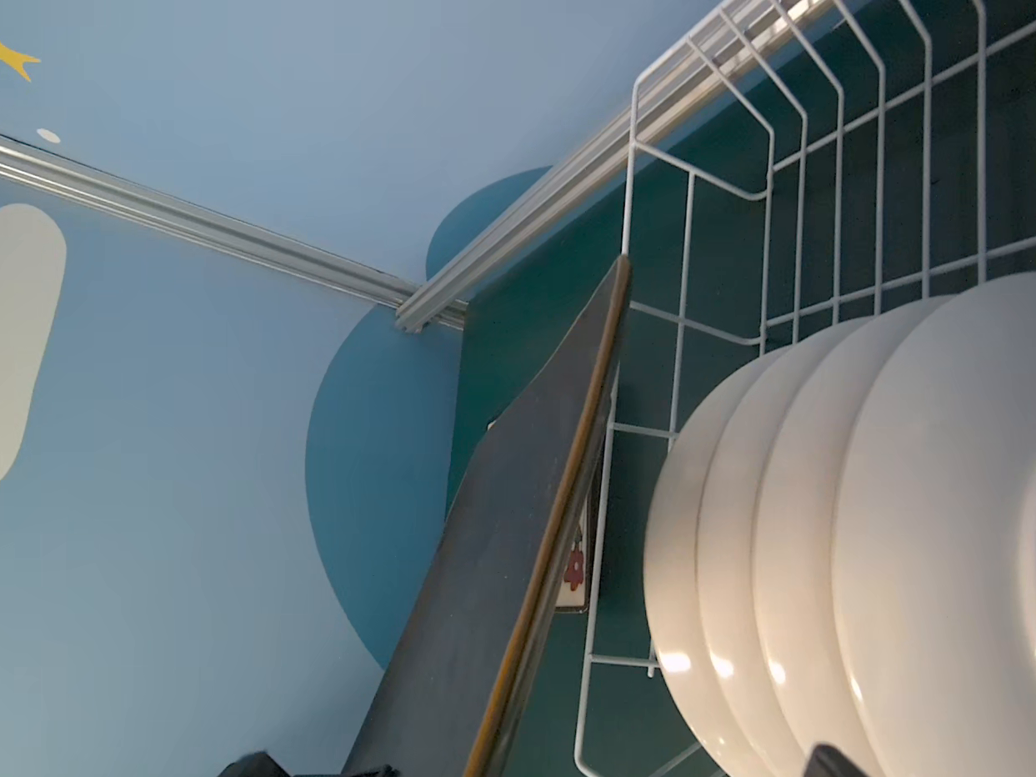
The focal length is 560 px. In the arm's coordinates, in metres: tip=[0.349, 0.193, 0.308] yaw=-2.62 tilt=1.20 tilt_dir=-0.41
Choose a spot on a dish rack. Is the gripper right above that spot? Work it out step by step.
Dish rack: at (934, 147)
Where the gripper would land: (891, 737)
Error right in the picture ≈ 0.022 m
Error up in the picture ≈ 0.289 m
Picture right, in the arm's axes = (cos(yaw), sin(yaw)) = (cos(-2.62), sin(-2.62)) = (-0.867, -0.498)
Picture up, in the arm's axes = (-sin(yaw), cos(yaw)) = (0.498, -0.867)
Move = error right × picture right + error up × picture up = 0.022 × (-0.867, -0.498) + 0.289 × (0.498, -0.867) = (0.125, -0.262) m
New position = tip + move = (0.349, 0.193) + (0.125, -0.262) = (0.474, -0.069) m
Length of the move = √(0.125² + (-0.262)²) = 0.290 m
Lined up (within 0.02 m)? 0.290 ≥ 0.02, so no
